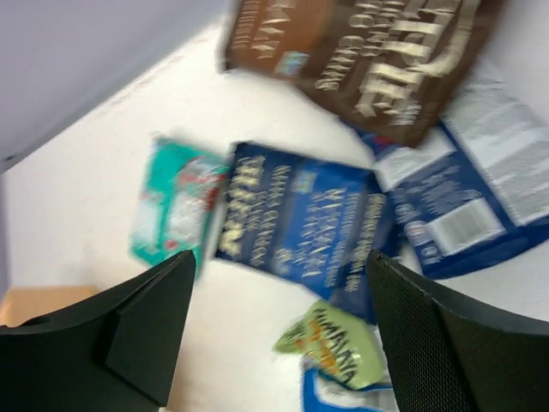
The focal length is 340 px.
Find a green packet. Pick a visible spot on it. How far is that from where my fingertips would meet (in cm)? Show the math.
Where the fingertips would meet: pixel (278, 252), depth: about 14.9 cm
Green packet: pixel (332, 336), depth: about 32.0 cm
Forward = object depth - fingertip depth = 32.0 - 14.9 = 17.1 cm
Right of the fingertips: about 5.0 cm
Down from the fingertips: about 10.1 cm
Straight-line distance = sqrt(forward^2 + right^2 + down^2) = sqrt(17.1^2 + 5.0^2 + 10.1^2) = 20.5 cm
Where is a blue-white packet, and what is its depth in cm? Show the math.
Pixel: (305, 219)
Edge pixels: (225, 197), (395, 255)
Apparent size = sqrt((395 - 225)^2 + (255 - 197)^2) = 180 px
Real size: about 19.1 cm
Depth = focal length * real size / apparent size = 340 * 19.1 / 180 = 36.1 cm
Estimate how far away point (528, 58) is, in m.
0.268
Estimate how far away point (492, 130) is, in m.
0.238
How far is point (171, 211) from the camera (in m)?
0.427
